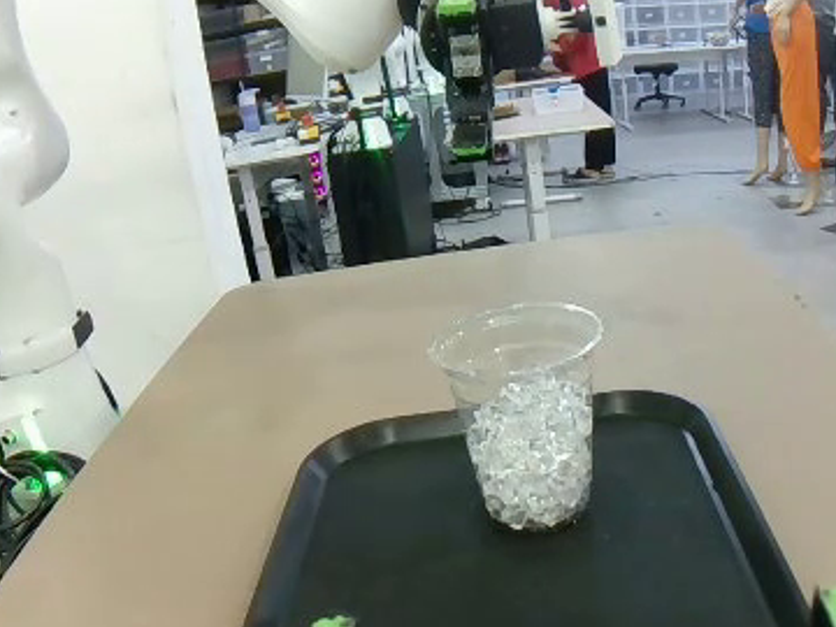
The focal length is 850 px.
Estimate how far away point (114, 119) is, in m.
1.752
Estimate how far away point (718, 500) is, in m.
0.433
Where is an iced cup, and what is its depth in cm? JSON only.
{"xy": [523, 412], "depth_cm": 39.6}
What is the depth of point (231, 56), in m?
4.604
